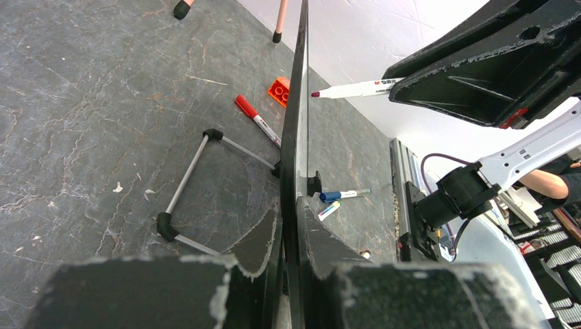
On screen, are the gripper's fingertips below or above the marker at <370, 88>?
below
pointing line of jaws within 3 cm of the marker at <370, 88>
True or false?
false
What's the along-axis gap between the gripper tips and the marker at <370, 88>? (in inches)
3.3
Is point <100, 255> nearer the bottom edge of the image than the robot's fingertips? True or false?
true
